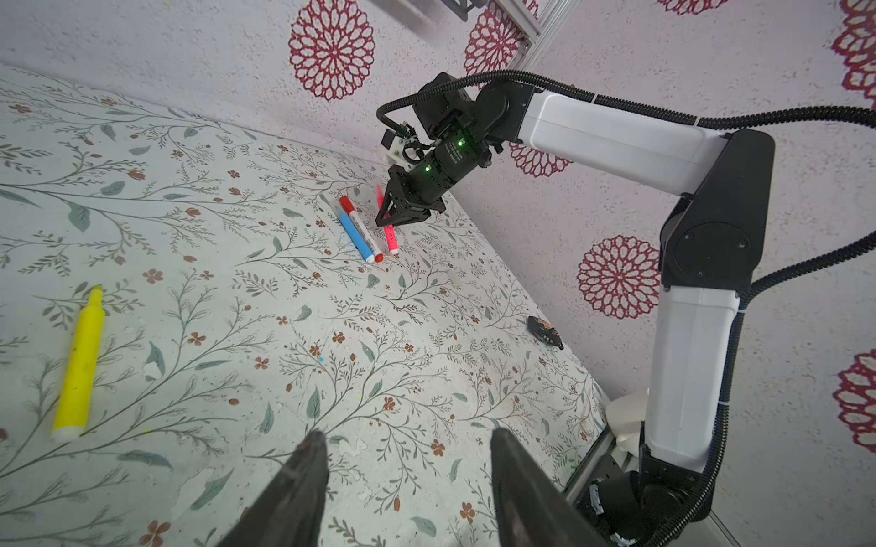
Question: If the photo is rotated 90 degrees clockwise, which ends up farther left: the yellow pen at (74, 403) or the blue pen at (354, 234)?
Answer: The yellow pen.

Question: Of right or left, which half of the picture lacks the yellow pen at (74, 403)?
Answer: Right.

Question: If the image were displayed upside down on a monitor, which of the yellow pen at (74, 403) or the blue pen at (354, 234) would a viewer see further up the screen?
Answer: The yellow pen.

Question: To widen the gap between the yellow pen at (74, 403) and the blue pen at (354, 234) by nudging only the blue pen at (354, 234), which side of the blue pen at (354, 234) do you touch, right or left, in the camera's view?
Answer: Left.

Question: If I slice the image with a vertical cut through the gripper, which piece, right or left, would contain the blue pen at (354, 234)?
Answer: Left.

